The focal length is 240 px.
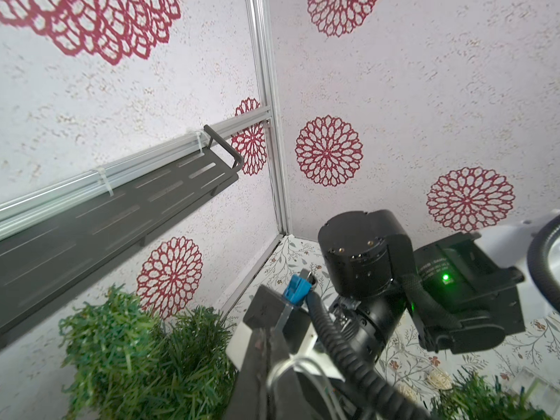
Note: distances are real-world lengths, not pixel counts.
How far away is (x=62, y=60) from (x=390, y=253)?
42.7cm

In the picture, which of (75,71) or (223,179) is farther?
(223,179)

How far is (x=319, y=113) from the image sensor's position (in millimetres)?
679

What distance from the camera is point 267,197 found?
31.73 inches

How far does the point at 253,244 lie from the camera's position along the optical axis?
76.2cm

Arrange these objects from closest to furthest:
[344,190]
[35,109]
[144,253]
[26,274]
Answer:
[26,274] → [35,109] → [144,253] → [344,190]

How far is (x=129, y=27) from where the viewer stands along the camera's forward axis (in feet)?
1.161

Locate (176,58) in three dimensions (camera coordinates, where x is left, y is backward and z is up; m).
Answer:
(0.198, -0.437, 0.269)

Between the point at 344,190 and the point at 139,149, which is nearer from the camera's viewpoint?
the point at 139,149

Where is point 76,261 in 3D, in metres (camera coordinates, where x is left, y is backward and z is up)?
(0.228, -0.256, -0.054)

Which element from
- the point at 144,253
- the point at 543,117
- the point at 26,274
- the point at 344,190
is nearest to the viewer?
the point at 26,274

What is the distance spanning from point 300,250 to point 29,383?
614mm

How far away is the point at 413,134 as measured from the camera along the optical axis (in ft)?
1.966

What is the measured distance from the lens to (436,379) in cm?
42.7

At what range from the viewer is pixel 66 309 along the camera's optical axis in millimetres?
327

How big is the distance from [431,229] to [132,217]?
735 mm

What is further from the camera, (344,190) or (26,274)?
(344,190)

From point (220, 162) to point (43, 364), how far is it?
1.296ft

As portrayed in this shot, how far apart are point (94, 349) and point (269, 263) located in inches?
23.40

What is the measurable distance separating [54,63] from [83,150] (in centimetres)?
10.0

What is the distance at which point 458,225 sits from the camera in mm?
647

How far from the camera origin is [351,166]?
0.710m

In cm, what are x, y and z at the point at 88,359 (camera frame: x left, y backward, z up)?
(11.9, -14.3, -8.7)
